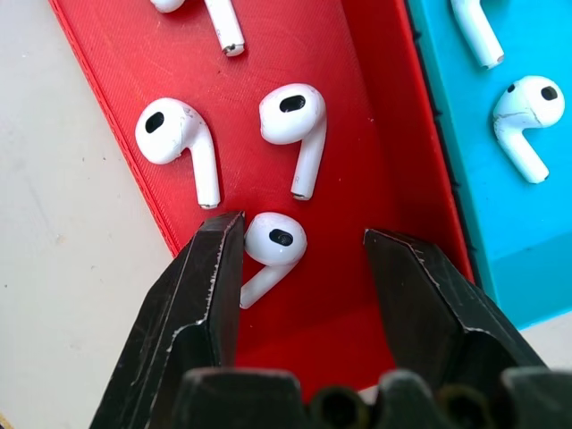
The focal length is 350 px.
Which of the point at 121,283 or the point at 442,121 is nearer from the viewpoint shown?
the point at 442,121

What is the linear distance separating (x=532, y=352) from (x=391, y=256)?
0.120 feet

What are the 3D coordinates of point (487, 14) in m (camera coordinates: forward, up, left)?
(0.098, 0.056, -0.058)

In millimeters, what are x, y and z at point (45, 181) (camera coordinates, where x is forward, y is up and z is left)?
(106, 10, 71)

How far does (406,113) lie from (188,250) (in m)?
0.060

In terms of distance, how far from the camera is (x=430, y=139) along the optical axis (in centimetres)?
7.4

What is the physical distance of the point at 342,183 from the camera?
104 millimetres

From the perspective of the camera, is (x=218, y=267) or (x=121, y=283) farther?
(x=121, y=283)

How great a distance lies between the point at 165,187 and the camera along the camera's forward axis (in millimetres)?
103

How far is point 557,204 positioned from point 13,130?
0.167 m

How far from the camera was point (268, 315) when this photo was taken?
10.8 centimetres

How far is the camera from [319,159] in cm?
9.9

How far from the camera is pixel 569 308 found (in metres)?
0.083

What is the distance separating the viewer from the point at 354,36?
0.096 meters

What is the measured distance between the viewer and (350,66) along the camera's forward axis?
100 mm

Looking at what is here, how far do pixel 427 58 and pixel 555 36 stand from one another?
0.195 feet

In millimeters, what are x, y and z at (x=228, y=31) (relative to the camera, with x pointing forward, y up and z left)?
(90, 47, 13)

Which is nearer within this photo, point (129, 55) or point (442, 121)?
point (442, 121)

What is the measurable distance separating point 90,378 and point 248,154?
0.092 meters

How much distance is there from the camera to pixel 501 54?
9.5cm

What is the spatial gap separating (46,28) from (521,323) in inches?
5.67
